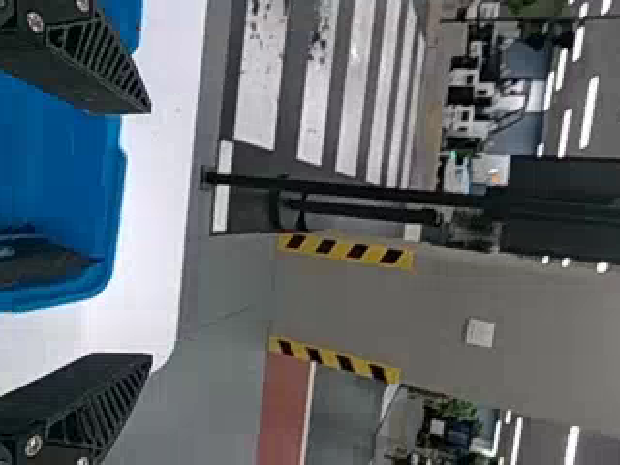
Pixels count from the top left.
Quick check: how far is the spot at pixel (487, 61) from the spot at pixel (531, 179), in metres?
Approx. 7.54 metres

Find the distance between the spot at pixel (297, 111) and the spot at pixel (128, 136). Use metres.
Approx. 2.19 metres

Which is the far one, the spot at pixel (297, 111) or the spot at pixel (487, 61)?
The spot at pixel (487, 61)

In terms of distance from the camera, does the spot at pixel (289, 417) exceed the spot at pixel (225, 142)? Answer yes or no.
Yes

How far from the camera would you say the spot at pixel (531, 179) is, in metres?
Approx. 1.43 metres

